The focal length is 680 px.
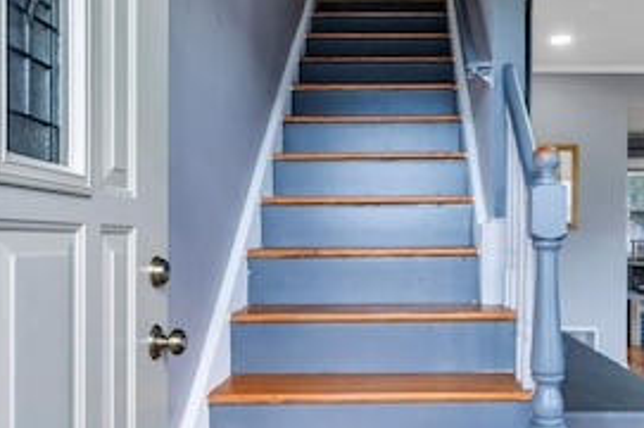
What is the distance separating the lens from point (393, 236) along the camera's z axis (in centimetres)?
256

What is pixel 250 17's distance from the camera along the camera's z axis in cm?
259

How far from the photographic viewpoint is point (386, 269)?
7.69ft

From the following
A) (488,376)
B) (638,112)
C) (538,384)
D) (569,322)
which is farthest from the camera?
(638,112)

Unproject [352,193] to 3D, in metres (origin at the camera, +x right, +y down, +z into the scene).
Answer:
(0.14, -0.08, 2.77)

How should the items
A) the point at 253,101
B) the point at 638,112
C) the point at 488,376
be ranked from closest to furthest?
1. the point at 488,376
2. the point at 253,101
3. the point at 638,112

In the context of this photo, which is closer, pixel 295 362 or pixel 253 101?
pixel 295 362

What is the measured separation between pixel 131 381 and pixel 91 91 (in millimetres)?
475

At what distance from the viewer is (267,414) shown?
1.85 metres

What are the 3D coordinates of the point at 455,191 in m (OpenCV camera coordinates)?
(0.55, -0.09, 2.72)

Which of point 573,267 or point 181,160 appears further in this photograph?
point 573,267

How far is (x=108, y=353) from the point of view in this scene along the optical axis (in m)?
1.09

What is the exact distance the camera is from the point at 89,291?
1035mm

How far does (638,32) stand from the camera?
464 centimetres

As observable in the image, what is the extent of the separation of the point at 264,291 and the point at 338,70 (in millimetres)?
1536

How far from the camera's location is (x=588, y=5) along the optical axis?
4.17 metres

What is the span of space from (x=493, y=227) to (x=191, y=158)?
3.27 ft

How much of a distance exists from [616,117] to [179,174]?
4.89m

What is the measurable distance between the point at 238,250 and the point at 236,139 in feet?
1.22

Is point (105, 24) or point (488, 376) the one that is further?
point (488, 376)

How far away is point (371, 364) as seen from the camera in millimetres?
2084

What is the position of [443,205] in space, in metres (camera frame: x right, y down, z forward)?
(0.47, -0.03, 2.53)

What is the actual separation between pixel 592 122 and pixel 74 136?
212 inches
